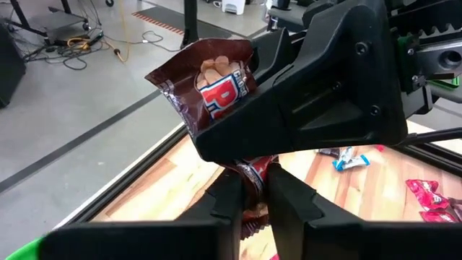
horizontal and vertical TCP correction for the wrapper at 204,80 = 2 centimeters to the left, 4 centimeters up
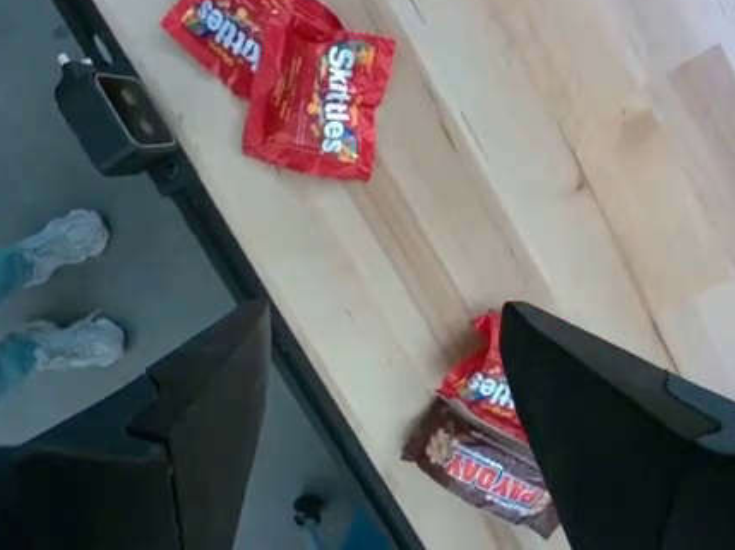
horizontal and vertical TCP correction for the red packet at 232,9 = 7 centimeters to the left, 7 centimeters up
